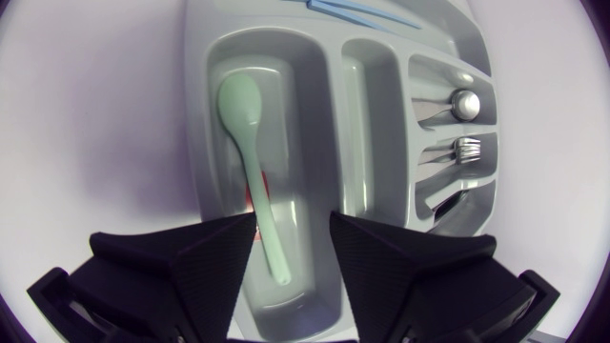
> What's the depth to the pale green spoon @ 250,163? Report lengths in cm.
11.9 cm
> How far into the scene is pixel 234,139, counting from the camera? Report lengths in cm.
11.5 cm
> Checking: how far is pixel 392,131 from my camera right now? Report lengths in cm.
12.7 cm
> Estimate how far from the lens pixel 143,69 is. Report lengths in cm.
9.4 cm
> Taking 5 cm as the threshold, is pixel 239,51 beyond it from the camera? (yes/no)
yes
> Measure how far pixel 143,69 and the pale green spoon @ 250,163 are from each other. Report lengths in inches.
3.4 in
